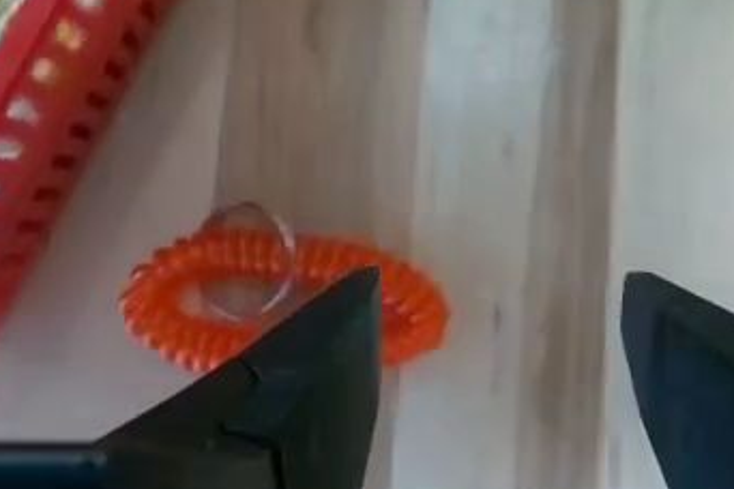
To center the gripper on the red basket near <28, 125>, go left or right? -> left
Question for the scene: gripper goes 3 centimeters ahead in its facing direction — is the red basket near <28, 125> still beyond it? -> No.
